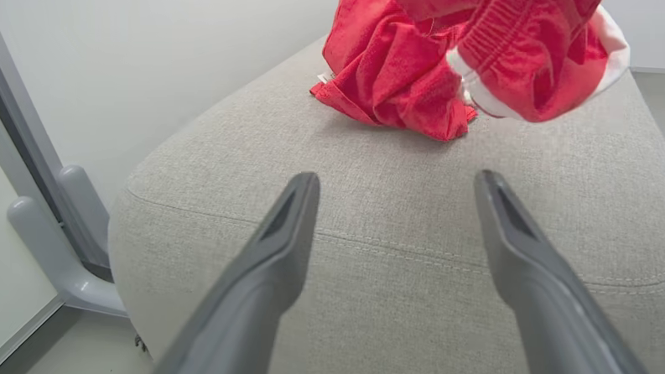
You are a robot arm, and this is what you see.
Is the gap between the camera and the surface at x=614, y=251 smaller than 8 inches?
No.
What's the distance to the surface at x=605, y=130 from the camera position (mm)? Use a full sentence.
In camera coordinates, the surface at x=605, y=130 has a depth of 341 millimetres.
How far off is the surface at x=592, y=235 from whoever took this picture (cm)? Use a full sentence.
From the viewpoint of this photo, the surface at x=592, y=235 is 26.1 centimetres away.
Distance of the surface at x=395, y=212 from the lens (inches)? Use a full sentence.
The surface at x=395, y=212 is at a depth of 12.3 inches.
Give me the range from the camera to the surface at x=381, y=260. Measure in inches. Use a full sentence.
The surface at x=381, y=260 appears at a camera distance of 12.0 inches.
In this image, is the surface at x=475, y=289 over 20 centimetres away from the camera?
Yes.
